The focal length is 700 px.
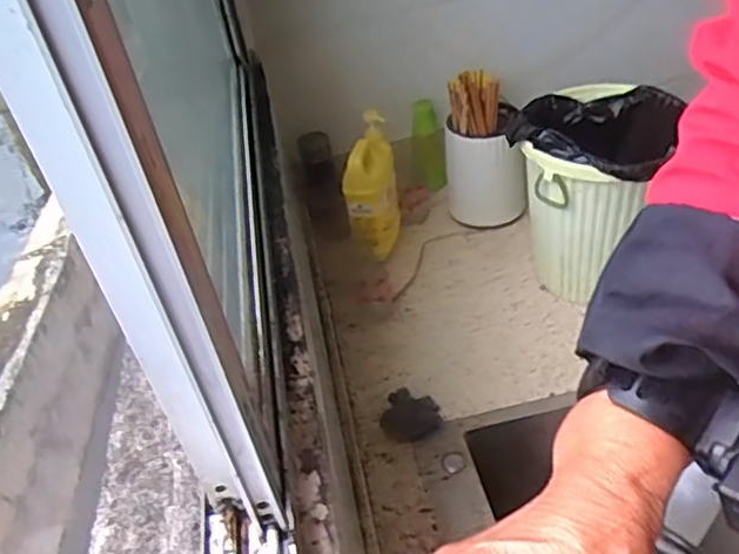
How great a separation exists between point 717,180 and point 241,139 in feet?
2.118

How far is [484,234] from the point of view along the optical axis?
57.22 inches

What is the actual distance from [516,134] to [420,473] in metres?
0.548

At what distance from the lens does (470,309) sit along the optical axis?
1274mm

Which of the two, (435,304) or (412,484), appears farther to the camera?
(435,304)

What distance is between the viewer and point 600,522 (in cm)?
25.7

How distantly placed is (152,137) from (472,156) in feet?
3.790

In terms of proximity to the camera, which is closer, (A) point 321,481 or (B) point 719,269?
(B) point 719,269

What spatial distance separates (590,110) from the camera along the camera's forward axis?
1.226 m

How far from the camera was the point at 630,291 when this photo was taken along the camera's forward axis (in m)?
0.288

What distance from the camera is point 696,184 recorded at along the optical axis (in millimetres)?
296

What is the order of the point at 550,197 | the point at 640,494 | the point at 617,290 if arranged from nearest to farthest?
the point at 640,494 → the point at 617,290 → the point at 550,197

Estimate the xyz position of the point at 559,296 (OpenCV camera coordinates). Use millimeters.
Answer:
(339, 35, 1247)

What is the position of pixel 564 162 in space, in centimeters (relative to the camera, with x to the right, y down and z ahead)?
(29.5, -17.3, 105.8)

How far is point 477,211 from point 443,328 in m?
0.320

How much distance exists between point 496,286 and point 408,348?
0.221 m

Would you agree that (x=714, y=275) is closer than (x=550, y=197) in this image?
Yes

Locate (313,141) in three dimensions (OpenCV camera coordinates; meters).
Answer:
(-0.123, -0.296, 1.522)

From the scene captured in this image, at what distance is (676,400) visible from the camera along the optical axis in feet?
0.883

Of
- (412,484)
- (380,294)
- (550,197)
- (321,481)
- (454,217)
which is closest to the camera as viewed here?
(321,481)

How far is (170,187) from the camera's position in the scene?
0.323m

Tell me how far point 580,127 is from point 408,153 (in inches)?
18.94

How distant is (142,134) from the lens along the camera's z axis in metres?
0.297
